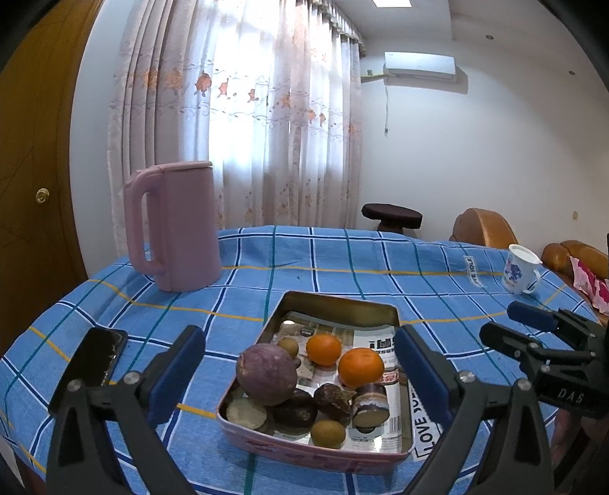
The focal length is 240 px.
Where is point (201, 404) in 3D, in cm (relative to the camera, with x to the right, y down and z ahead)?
(-9.9, 14.9, 17.3)

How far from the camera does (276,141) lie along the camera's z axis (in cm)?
137.1

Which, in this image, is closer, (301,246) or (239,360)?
(239,360)

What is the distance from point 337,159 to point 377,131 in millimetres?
753

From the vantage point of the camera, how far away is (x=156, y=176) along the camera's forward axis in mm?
285

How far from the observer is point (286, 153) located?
1396mm

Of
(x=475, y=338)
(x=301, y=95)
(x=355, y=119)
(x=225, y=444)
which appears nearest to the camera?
(x=225, y=444)

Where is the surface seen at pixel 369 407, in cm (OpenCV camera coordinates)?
(5.5, 13.0, 15.6)

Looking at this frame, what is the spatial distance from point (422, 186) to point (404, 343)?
2.646 metres

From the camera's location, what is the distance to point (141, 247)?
28.7 cm

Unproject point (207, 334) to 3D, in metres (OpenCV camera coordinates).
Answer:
(-0.124, 0.110, 0.269)

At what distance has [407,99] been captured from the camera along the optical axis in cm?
208.0

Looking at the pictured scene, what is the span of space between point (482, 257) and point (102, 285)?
0.827m

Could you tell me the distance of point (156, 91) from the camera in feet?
2.175

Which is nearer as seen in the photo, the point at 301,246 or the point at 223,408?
the point at 223,408

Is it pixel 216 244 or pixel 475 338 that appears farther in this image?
pixel 216 244

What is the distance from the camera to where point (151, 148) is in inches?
28.76

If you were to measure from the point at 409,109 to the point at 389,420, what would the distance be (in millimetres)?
2804

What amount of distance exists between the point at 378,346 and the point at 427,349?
0.202 meters

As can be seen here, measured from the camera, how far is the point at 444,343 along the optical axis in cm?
26.6

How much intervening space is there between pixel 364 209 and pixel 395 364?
207.2cm

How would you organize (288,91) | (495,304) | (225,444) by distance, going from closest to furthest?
(225,444)
(495,304)
(288,91)

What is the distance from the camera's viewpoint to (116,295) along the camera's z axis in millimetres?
292
